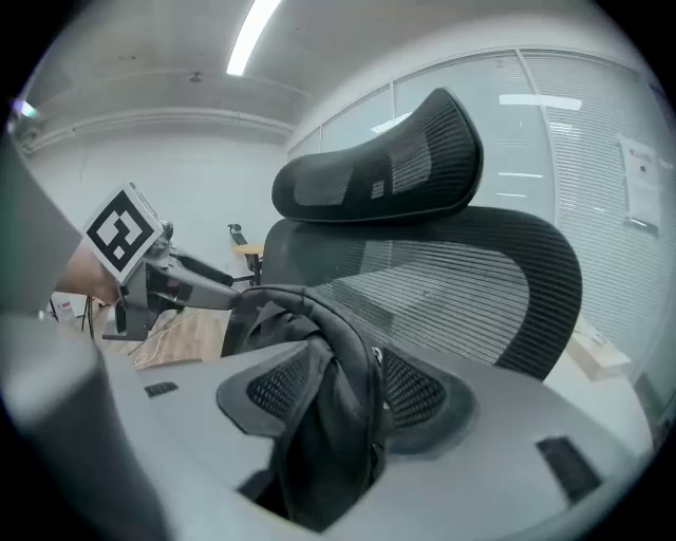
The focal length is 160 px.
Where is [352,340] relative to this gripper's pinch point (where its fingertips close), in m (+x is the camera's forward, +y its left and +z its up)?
(0.030, -0.015, -0.014)

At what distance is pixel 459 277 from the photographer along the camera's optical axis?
0.136 m

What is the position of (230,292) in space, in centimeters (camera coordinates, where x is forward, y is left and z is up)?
(17.1, 13.8, -3.2)

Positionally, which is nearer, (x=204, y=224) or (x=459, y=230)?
(x=459, y=230)

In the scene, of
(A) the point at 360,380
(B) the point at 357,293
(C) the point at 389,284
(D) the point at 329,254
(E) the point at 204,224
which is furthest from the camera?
(E) the point at 204,224

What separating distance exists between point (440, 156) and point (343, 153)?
21.7cm

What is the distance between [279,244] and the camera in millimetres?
357

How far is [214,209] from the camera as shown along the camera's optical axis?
2017 mm

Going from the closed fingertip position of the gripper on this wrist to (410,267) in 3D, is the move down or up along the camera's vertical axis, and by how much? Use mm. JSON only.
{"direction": "up", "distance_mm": 51}

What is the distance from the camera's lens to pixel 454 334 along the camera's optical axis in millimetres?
130

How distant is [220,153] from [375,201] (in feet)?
10.104

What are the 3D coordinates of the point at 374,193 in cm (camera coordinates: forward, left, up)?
(19.3, -4.0, 9.3)

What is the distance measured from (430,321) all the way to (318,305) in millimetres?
122

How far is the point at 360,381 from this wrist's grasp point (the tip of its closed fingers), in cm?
5.4

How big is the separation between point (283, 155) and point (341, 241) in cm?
314.9

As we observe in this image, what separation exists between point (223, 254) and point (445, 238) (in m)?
2.946

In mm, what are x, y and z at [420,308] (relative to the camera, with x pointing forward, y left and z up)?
(159, -83, -45)

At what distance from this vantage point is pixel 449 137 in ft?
0.303

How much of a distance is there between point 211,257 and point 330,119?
2.610m

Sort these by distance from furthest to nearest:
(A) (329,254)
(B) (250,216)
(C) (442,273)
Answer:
(B) (250,216), (A) (329,254), (C) (442,273)

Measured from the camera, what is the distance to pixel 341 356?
13.5cm

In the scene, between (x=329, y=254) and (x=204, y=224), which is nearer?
(x=329, y=254)

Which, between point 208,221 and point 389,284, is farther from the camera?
point 208,221

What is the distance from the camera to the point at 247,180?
2.217 meters

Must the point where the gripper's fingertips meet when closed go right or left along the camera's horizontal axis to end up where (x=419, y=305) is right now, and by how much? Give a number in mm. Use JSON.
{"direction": "right", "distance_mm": 89}

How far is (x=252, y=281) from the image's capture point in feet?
8.271

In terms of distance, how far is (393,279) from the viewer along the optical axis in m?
0.186
